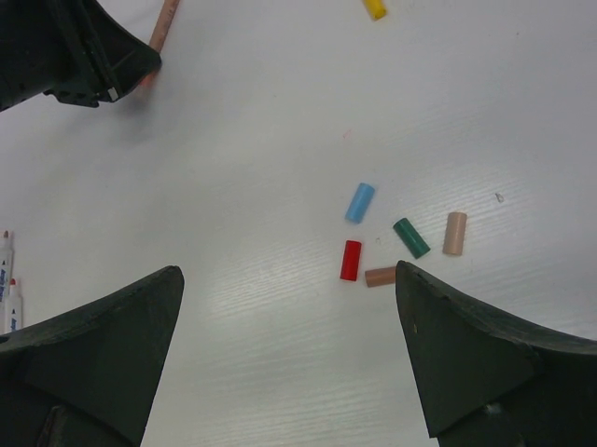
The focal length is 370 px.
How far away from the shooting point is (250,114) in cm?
32.9

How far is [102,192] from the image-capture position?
362 millimetres

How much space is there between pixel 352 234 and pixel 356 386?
0.11 metres

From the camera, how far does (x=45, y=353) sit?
7.0cm

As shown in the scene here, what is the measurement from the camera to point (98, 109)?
1.238 feet

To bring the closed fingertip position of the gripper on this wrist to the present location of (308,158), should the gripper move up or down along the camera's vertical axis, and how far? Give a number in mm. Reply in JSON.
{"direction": "up", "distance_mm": 75}

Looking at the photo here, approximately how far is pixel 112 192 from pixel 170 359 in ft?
0.56

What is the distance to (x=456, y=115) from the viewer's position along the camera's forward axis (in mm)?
281

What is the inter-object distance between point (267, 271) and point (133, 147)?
7.31 inches

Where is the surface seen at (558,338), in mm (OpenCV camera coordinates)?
(53, 23, 75)

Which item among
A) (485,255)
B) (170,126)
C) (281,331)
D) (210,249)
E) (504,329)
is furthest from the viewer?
(170,126)

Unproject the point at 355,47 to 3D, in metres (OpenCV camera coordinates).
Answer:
(0.047, -0.152, 0.311)

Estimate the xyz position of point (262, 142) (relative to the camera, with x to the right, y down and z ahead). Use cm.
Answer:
(-3.3, -7.3, 32.2)

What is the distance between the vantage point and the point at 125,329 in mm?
101

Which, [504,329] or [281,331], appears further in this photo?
[281,331]

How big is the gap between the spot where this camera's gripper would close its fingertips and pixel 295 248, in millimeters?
151

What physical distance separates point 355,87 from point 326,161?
2.65 inches

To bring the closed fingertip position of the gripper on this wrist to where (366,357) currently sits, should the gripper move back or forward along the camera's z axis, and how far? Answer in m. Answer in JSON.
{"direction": "forward", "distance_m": 0.124}

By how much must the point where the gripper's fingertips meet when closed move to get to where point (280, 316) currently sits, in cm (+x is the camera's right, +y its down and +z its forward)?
(-1.1, 5.3, 14.6)

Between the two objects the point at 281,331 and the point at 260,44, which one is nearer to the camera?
the point at 281,331

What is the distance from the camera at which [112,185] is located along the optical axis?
35.9 centimetres

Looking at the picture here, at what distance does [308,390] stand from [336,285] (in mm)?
83

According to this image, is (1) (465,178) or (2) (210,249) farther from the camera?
(2) (210,249)

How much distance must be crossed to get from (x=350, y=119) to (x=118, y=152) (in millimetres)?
230

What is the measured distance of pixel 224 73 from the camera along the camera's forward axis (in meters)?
0.34

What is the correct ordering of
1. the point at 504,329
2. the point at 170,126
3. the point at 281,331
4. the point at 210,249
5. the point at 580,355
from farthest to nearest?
1. the point at 170,126
2. the point at 210,249
3. the point at 281,331
4. the point at 504,329
5. the point at 580,355

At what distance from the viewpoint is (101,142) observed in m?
0.37
